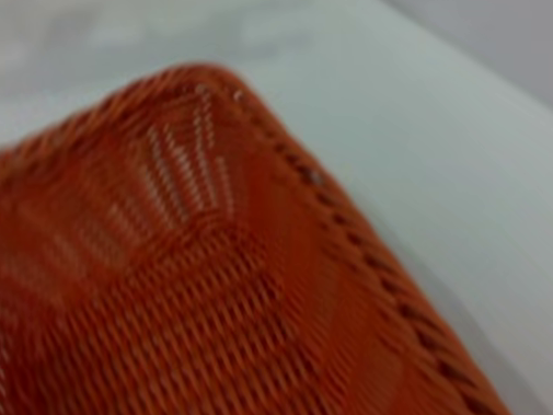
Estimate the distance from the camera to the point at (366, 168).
~384 mm
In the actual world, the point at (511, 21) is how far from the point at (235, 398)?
~261 mm
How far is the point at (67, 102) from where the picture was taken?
~497 mm
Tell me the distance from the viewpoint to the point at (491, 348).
~291 mm
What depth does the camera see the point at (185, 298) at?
~334 mm
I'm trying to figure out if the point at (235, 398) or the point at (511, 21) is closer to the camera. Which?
The point at (235, 398)
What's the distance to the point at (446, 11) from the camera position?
~438 mm
